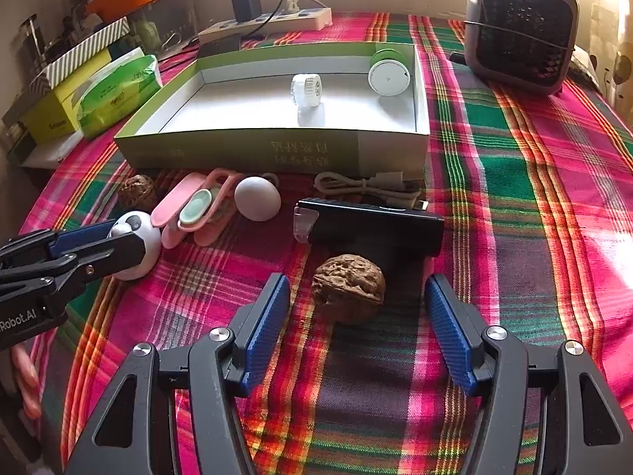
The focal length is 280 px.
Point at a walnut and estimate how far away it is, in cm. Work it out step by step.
Position in the image: (347, 285)
Endpoints: (311, 284), (384, 293)
Span in the image = √((384 - 311)² + (293 - 284)²) = 74 px
Actual span ≈ 2.9 cm
Depth = focal length × actual span / span in the image = 280 × 2.9 / 74 = 11.0 cm
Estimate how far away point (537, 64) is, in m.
0.208
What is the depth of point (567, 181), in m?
0.162
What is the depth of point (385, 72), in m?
0.213
